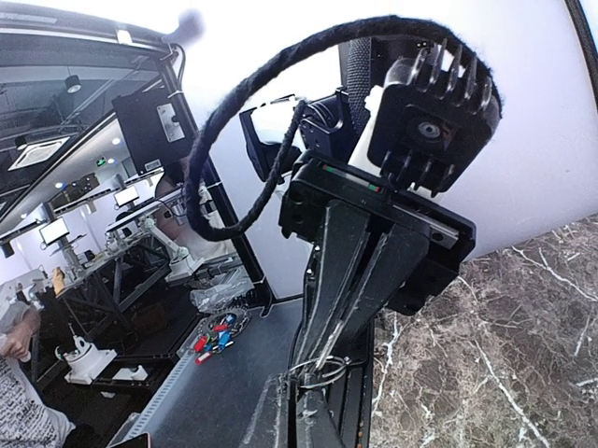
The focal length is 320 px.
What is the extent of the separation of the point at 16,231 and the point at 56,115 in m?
2.034

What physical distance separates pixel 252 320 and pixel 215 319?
127 mm

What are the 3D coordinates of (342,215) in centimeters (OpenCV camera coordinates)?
(2.3, -0.4, 13.9)

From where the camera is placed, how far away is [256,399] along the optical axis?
527 mm

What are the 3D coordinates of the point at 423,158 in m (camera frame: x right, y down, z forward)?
(0.046, -0.023, 0.102)

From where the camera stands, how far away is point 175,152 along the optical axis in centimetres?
87.2

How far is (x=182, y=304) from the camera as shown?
10.038ft

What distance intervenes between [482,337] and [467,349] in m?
0.035

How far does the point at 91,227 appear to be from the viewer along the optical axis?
330.9 centimetres

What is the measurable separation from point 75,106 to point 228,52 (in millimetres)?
4290

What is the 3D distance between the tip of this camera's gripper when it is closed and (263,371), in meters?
0.567

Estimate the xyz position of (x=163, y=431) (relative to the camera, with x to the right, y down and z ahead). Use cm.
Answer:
(-24.8, 40.5, 50.3)

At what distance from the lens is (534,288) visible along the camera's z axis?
0.469 metres

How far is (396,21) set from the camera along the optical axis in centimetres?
8.1

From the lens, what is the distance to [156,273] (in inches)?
147.38

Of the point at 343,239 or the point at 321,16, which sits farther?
the point at 321,16

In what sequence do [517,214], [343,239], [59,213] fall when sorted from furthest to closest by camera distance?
1. [59,213]
2. [517,214]
3. [343,239]

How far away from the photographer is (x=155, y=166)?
0.828 metres

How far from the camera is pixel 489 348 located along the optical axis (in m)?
0.413

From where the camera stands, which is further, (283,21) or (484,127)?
(283,21)

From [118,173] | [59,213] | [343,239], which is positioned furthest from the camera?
[118,173]

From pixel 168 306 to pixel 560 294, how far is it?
3.259 meters

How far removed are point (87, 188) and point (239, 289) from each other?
14.332 ft

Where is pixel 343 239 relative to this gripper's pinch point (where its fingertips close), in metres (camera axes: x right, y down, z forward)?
(0.022, -0.046, 0.041)

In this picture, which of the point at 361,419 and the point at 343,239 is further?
the point at 361,419

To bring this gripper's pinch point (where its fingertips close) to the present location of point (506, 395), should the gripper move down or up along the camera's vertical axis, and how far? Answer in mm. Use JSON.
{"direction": "down", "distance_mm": 179}

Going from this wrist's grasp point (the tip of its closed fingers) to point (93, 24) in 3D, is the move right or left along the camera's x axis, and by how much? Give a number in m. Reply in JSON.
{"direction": "left", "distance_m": 0.347}
